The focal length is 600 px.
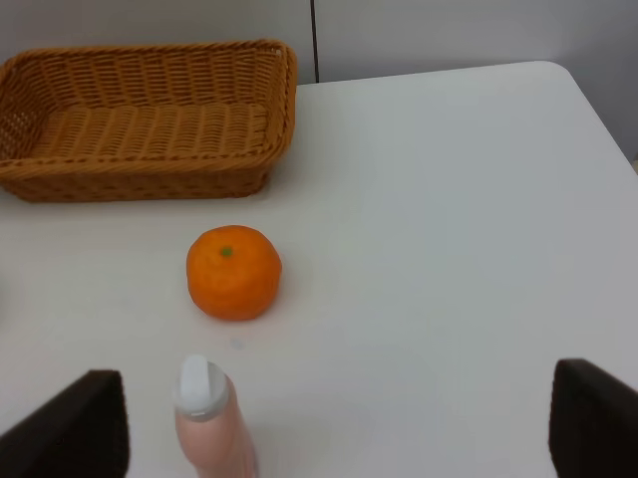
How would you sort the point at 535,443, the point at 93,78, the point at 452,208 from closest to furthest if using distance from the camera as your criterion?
the point at 535,443, the point at 452,208, the point at 93,78

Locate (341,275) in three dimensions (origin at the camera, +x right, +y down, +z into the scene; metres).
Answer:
(0.020, 0.027, 0.491)

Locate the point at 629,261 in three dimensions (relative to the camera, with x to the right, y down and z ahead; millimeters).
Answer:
(247, 15, 480)

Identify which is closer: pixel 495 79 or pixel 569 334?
pixel 569 334

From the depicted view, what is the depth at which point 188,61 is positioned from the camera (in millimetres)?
617

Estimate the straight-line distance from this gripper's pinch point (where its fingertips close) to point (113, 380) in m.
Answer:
0.04

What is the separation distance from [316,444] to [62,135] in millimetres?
434

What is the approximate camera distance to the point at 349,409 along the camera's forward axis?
413mm

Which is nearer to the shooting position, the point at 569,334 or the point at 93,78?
the point at 569,334

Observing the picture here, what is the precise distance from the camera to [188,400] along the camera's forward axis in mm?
306

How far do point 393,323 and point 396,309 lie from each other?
13 mm

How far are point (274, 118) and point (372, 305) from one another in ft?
0.69

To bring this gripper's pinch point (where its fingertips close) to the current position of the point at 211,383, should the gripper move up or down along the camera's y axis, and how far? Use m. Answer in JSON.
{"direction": "down", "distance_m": 0.042}

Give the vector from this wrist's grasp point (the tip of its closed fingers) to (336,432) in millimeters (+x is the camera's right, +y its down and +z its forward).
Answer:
(8, 96, 283)

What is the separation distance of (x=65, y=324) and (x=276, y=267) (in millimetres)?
173

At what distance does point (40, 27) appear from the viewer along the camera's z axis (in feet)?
2.12

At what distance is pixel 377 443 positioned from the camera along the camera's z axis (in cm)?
39.6

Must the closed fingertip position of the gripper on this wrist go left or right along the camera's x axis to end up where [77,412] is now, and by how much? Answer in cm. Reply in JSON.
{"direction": "left", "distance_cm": 4.4}

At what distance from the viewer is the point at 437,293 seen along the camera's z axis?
472 millimetres

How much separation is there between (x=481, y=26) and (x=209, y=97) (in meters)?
0.30

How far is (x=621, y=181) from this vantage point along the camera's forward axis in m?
0.54

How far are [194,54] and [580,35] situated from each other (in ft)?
1.34

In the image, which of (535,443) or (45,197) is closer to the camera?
(535,443)

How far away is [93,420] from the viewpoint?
0.10 m

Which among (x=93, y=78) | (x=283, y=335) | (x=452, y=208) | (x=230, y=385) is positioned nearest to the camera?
(x=230, y=385)

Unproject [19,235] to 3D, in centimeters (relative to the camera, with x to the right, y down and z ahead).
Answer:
(-26.7, -0.7, 54.5)

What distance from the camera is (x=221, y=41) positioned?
65.9 centimetres
